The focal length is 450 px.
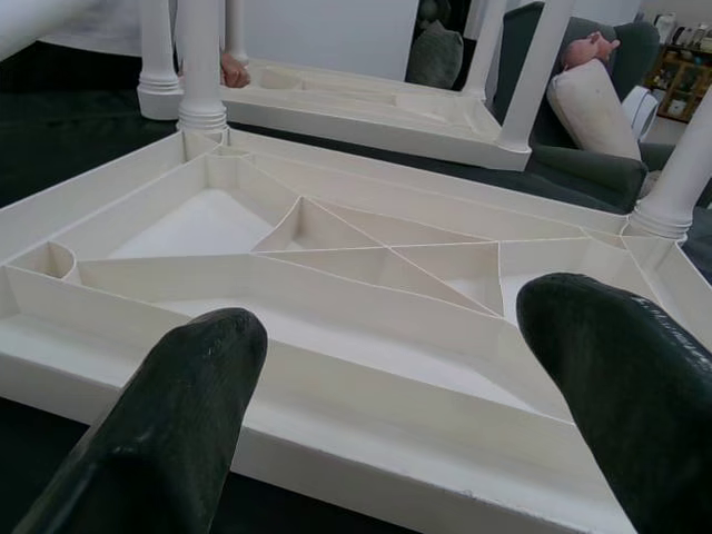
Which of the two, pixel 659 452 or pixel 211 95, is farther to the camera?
pixel 211 95

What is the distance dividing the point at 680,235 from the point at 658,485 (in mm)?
366

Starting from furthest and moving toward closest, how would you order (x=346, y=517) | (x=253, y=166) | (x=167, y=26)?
(x=167, y=26), (x=253, y=166), (x=346, y=517)

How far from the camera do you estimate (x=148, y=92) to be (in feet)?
1.999

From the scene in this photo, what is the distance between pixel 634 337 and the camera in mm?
69

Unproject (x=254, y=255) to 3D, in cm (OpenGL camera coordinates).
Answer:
(-4.9, 0.1, -22.8)

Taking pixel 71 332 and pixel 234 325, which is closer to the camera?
pixel 234 325

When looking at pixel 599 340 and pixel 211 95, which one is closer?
pixel 599 340

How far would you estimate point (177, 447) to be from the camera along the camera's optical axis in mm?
62

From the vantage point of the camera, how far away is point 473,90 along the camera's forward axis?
78.1cm

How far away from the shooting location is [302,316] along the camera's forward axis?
22.9 centimetres

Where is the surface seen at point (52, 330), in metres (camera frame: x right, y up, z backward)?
(-0.123, -0.031, -0.186)

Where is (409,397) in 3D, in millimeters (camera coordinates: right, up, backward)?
(20, -49, -158)

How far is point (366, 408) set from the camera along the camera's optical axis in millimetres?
162

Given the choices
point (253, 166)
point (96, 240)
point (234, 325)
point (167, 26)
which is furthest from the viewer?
point (167, 26)

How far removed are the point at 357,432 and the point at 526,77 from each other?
47.8cm

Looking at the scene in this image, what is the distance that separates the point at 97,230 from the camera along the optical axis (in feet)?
0.833

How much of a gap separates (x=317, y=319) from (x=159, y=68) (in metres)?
0.532

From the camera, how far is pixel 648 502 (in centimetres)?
6.7

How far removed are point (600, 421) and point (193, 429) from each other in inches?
2.66

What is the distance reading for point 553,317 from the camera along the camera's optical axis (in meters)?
0.091

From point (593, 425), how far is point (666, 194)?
1.161ft

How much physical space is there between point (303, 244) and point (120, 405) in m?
0.242
